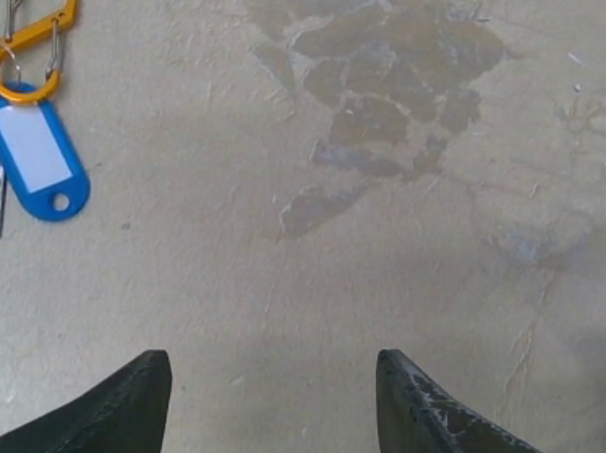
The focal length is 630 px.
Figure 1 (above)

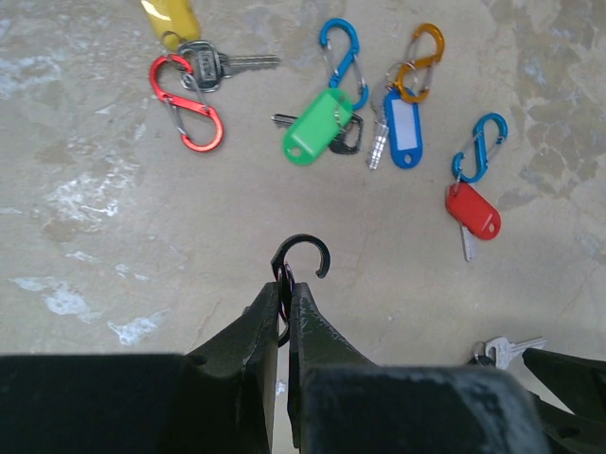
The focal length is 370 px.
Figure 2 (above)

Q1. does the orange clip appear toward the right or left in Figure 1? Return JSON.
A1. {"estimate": "left"}

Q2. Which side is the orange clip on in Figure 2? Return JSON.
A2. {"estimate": "right"}

